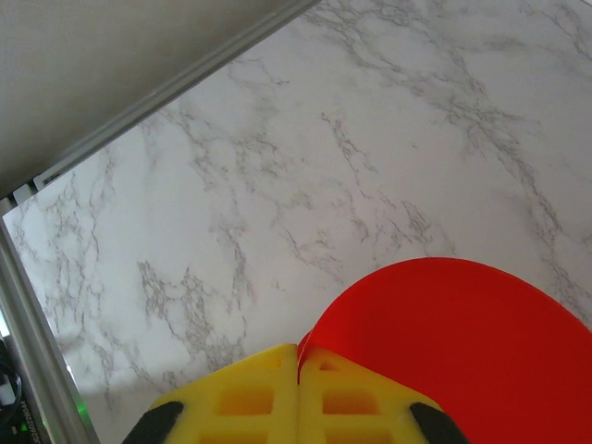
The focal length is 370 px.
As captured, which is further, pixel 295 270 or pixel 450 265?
pixel 295 270

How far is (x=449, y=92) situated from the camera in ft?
1.343

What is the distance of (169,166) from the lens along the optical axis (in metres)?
0.425

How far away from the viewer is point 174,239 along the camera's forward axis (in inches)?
15.46

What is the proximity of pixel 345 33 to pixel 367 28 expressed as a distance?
0.094 feet

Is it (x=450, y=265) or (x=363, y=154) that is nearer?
(x=450, y=265)

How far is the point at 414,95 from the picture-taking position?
0.414 metres

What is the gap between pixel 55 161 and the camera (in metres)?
0.482

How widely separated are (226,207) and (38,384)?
25.6 centimetres

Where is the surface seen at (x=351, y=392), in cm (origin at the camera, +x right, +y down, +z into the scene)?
(1.1, 3.3, 7.1)

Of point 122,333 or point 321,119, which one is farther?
point 321,119

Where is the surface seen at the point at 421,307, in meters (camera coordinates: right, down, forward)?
(0.032, 0.021, 0.092)

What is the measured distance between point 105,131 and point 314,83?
11.07 inches

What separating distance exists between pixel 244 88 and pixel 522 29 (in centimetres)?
33.7

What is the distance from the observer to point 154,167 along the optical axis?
1.400 feet

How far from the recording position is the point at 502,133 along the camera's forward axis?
1.262ft

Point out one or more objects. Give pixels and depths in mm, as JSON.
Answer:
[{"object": "marble table", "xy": [277, 186], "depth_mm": 398}, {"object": "red bowl", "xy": [453, 342], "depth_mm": 93}]

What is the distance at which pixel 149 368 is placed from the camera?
1.151 ft
